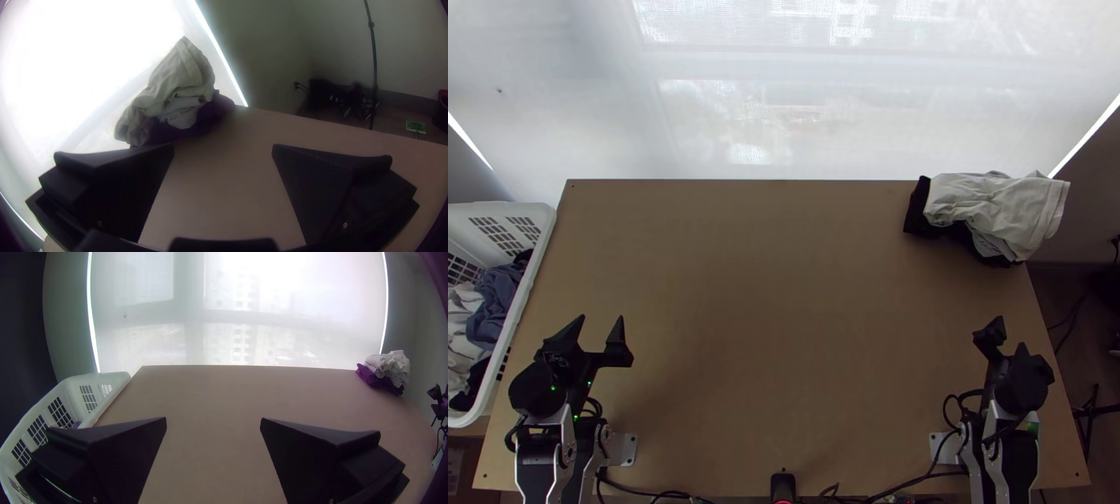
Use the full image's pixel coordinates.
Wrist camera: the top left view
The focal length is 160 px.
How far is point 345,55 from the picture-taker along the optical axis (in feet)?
3.453

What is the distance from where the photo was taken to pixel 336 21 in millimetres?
909

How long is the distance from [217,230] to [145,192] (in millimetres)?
141

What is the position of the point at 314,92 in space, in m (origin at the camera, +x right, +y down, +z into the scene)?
(0.884, -0.143, 1.402)

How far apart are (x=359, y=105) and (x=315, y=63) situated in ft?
1.966

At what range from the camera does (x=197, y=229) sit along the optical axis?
162mm

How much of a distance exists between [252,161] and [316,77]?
1.544m

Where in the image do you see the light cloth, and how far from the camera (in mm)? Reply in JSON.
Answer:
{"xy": [175, 86], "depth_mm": 294}

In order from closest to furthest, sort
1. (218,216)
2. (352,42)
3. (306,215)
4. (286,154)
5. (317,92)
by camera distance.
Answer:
(306,215) → (286,154) → (218,216) → (352,42) → (317,92)

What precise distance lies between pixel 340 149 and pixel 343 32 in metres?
1.298

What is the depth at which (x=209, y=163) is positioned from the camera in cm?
26.7

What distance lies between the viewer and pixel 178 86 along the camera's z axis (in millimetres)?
294

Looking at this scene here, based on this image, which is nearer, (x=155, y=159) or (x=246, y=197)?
(x=155, y=159)

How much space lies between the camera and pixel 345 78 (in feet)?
3.884

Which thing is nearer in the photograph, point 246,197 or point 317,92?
point 246,197

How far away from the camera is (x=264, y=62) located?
101.1cm

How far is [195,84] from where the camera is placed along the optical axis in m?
0.312

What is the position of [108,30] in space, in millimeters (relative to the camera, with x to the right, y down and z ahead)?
(-529, -350, 526)
